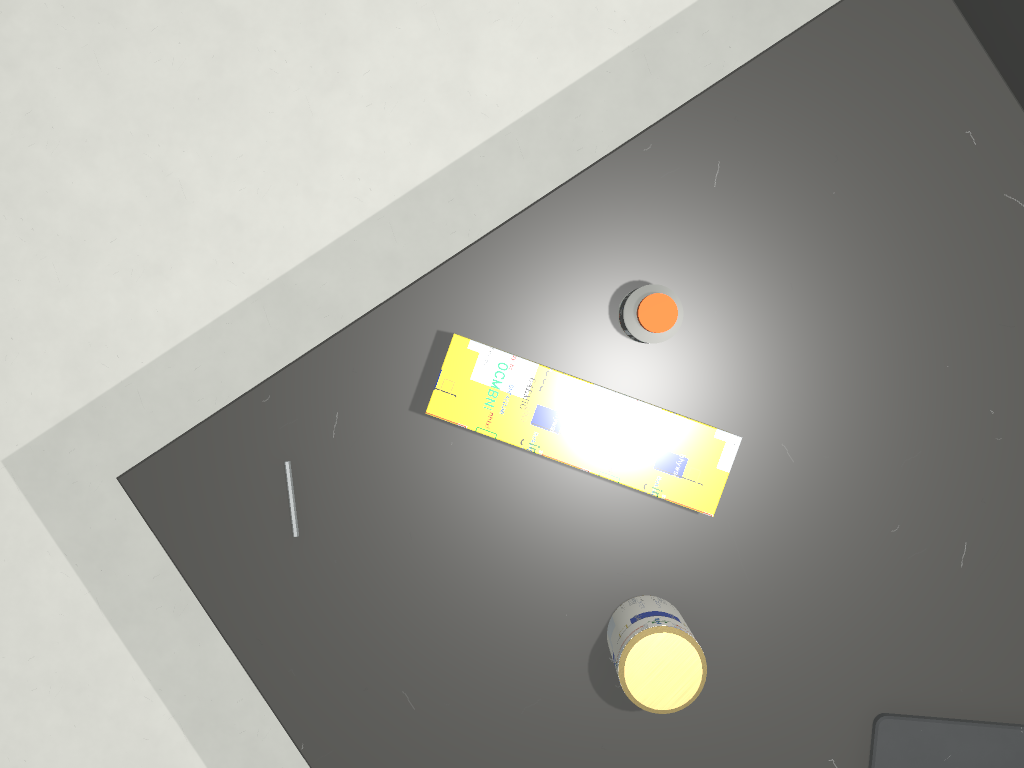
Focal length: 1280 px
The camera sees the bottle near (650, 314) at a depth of 97 centimetres.
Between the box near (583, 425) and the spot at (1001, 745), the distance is 44 centimetres.
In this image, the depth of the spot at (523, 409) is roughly 100 centimetres.
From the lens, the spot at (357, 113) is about 176 centimetres away.
